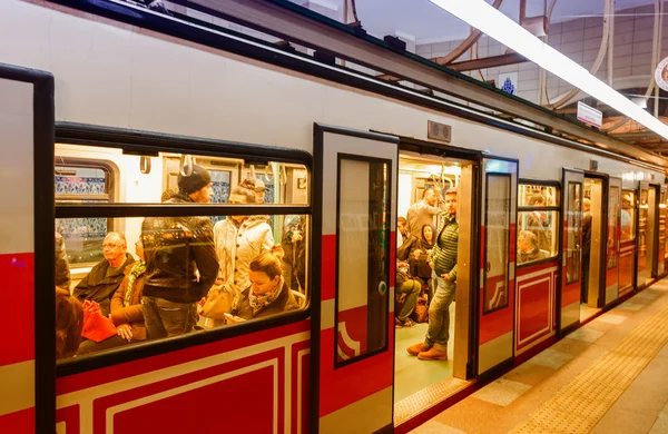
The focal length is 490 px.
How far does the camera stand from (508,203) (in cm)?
505

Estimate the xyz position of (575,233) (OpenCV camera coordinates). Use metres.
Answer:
(3.28, 0.22, 6.68)

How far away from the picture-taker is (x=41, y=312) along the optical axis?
1834 mm

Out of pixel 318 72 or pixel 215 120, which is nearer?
pixel 215 120

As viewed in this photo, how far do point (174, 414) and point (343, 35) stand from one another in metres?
2.28

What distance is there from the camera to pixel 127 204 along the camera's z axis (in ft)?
6.84

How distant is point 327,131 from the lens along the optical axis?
297cm

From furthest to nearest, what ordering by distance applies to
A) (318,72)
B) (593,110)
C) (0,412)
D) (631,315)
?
(631,315)
(593,110)
(318,72)
(0,412)

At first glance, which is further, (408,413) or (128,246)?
(408,413)

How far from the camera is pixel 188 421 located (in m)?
2.38

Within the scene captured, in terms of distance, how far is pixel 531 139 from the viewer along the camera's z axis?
553 centimetres

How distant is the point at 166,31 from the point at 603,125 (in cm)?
816

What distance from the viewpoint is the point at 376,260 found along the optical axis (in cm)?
345

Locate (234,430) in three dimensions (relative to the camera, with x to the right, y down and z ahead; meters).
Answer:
(-0.52, 1.11, 2.57)

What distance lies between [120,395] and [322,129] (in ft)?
5.73

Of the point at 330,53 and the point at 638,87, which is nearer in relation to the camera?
the point at 330,53

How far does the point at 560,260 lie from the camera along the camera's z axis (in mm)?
6195

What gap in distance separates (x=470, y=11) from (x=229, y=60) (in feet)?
4.06

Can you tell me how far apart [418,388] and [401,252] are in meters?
2.36

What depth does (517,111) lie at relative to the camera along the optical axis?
490cm

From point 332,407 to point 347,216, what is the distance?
47.7 inches

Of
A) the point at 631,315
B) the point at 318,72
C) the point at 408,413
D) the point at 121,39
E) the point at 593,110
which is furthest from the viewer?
the point at 631,315

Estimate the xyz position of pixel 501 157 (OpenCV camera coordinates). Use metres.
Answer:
(1.66, -0.59, 4.86)
